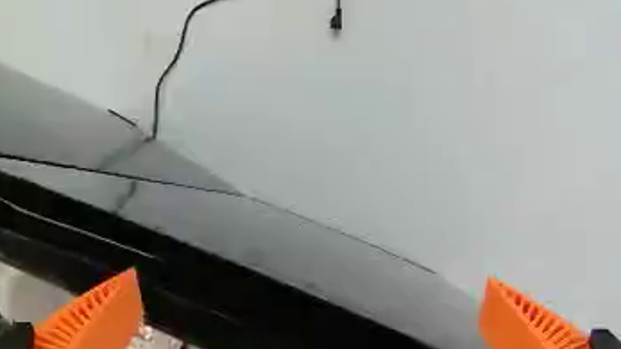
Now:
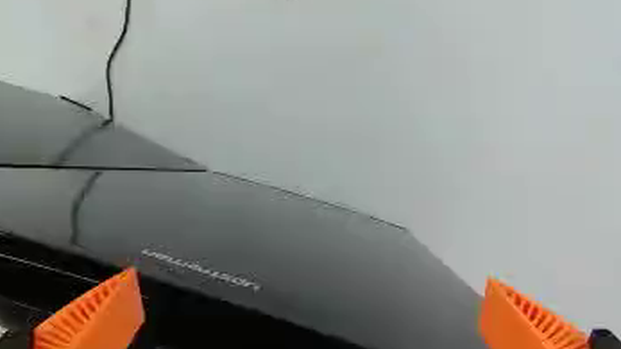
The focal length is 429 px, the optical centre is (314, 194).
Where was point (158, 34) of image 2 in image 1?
[210, 62]
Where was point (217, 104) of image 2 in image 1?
[260, 133]
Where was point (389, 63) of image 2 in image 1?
[430, 109]
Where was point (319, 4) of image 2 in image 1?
[368, 48]
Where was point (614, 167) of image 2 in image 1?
out of view
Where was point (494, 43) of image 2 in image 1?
[534, 100]
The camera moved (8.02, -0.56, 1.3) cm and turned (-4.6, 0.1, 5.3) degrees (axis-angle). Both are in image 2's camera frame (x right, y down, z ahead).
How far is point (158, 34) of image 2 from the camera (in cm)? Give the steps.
In image 1: (210, 62)
Lens distortion: small
Corrected for the turn = (210, 62) rotated by (4.6, -0.1, -5.3) degrees = (193, 34)
Shift in x = 193 - 158 = 35 px
Pixels from centre = 193 - 314 = -121 px
Depth = (focal length * move right - pixels from centre * move ahead) / shift = (429 * 8.02 - (-121) * 1.3) / 35 = (3440.58 - (-157.3)) / 35 = 3597.88 / 35 = 102.8 cm
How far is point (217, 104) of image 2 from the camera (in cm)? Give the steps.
In image 1: (260, 133)
Lens distortion: small
Corrected for the turn = (260, 133) rotated by (4.6, -0.1, -5.3) degrees = (251, 103)
Shift in x = 251 - 217 = 34 px
Pixels from centre = 251 - 314 = -63 px
Depth = (focal length * move right - pixels from centre * move ahead) / shift = (429 * 8.02 - (-63) * 1.3) / 34 = (3440.58 - (-81.9)) / 34 = 3522.48 / 34 = 103.6 cm
